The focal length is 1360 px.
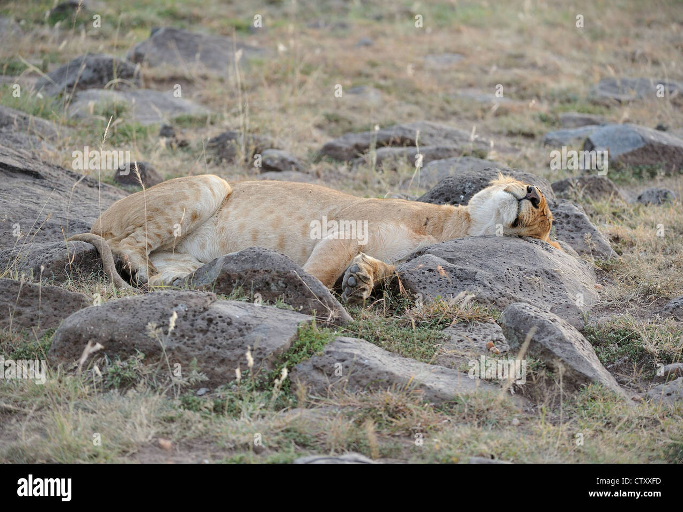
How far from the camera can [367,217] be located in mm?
10516

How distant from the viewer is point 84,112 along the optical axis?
18962mm

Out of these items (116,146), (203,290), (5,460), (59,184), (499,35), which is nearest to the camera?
(5,460)

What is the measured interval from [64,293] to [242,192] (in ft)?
11.0

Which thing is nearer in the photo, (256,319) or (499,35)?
(256,319)

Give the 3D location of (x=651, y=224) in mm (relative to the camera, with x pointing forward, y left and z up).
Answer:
(13974, -3181, 325)

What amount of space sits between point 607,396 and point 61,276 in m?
3.90

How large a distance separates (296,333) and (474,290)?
209 cm

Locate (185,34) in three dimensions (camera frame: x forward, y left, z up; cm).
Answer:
(2693, 308, 439)

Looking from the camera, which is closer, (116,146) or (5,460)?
(5,460)

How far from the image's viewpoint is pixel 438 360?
26.2 ft

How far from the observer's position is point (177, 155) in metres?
17.2

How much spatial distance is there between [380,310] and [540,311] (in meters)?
1.41

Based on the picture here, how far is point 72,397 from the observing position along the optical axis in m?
6.61

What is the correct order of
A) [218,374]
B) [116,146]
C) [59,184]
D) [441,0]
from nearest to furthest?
[218,374] < [59,184] < [116,146] < [441,0]

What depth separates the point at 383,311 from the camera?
9.06 m

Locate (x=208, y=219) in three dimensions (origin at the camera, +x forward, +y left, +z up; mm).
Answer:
(10936, 1069, 293)

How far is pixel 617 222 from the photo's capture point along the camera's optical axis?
46.5ft

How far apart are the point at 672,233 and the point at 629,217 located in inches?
44.9

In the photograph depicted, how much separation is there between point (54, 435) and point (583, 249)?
7066mm

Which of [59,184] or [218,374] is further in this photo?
[59,184]

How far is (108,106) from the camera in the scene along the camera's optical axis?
756 inches

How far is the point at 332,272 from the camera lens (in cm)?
973
